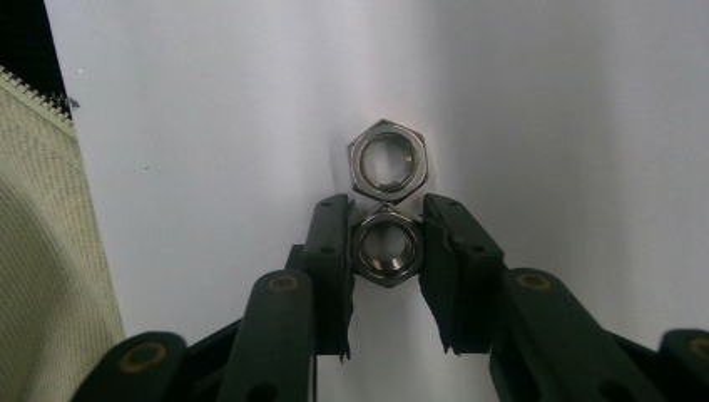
quick q: pixel x=37, y=81 under 2.4 inches from the cam?
(1) No
(2) Yes
=> (1) No
Tell me the distance from the viewpoint to pixel x=679, y=51.
(1) 4 inches
(2) 7 inches
=> (1) 4 inches
Roughly how far is pixel x=679, y=51 from pixel x=239, y=176 in the actual scene?
(1) 30 inches
(2) 17 inches
(3) 5 inches
(4) 9 inches
=> (3) 5 inches
Does the gap between the lens and pixel x=248, y=94 exceed 8 inches?
(1) No
(2) Yes
=> (1) No
How far off is pixel x=239, y=176 from whoever took this picture?
(1) 4 inches
(2) 2 inches
=> (1) 4 inches
Pixel x=176, y=235 vs pixel x=92, y=237: is the first one nearer the camera?
(1) No
(2) Yes
=> (2) Yes
Let me know the depth of pixel x=510, y=243.
(1) 31 inches
(2) 8 inches
(3) 16 inches
(4) 4 inches
=> (4) 4 inches
